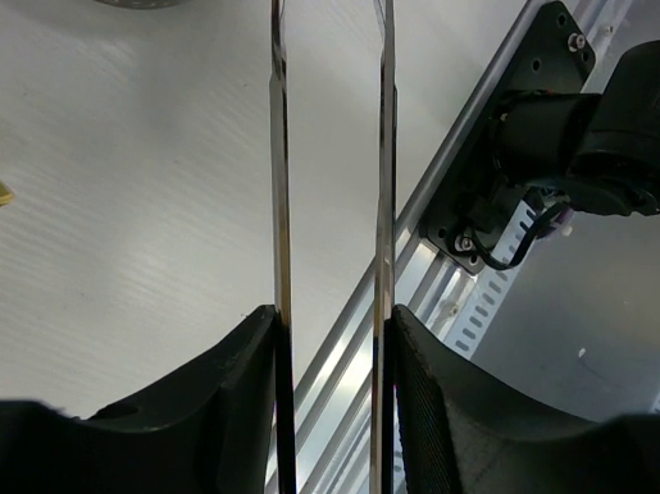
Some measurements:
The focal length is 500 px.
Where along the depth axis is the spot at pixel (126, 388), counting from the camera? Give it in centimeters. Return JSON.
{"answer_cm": 26.8}
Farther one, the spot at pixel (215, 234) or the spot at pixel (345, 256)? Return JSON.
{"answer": "spot at pixel (345, 256)"}
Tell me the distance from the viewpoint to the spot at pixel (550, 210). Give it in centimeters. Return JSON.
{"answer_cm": 39.7}
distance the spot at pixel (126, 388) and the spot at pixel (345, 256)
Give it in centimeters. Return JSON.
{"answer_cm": 15.0}
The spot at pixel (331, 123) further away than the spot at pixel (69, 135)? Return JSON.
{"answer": true}
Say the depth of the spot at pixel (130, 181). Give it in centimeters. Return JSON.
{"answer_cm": 24.7}
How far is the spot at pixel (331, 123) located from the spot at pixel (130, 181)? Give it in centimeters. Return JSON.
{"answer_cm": 11.9}
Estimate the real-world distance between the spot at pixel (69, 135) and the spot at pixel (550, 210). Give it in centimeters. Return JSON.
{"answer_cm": 34.0}
